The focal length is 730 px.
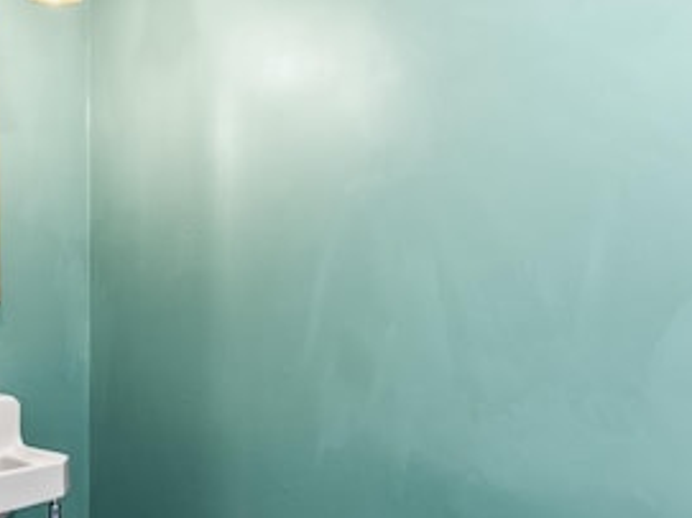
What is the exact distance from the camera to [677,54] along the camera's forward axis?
1.25 meters

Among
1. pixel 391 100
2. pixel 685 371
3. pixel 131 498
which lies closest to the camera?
pixel 685 371

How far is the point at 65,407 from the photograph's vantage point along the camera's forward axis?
2.02 m

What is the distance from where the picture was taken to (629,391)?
4.16ft

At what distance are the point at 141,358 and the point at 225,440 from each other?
367mm

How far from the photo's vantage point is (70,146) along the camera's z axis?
2049 millimetres

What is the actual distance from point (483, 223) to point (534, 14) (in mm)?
382

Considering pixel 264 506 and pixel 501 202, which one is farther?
pixel 264 506

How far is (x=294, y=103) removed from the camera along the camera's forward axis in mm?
1669

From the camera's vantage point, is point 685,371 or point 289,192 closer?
point 685,371

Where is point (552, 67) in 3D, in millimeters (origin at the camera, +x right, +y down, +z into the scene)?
(355, -335, 1356)

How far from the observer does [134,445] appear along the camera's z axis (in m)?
1.96

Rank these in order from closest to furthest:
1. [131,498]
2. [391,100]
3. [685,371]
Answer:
[685,371] < [391,100] < [131,498]

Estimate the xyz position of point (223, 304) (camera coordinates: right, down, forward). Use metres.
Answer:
(-0.31, 0.12, 1.78)

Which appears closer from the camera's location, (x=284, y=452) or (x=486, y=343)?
(x=486, y=343)

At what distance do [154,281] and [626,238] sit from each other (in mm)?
1180

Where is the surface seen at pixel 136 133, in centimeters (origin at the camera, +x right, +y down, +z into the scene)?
(-59, -34, 197)

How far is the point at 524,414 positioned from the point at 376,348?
1.09ft

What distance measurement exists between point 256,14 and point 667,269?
1067 millimetres

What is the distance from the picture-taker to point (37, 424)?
1.94 m

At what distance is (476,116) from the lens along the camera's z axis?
1.43 metres

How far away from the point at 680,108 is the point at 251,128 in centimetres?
91

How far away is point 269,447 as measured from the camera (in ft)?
5.54
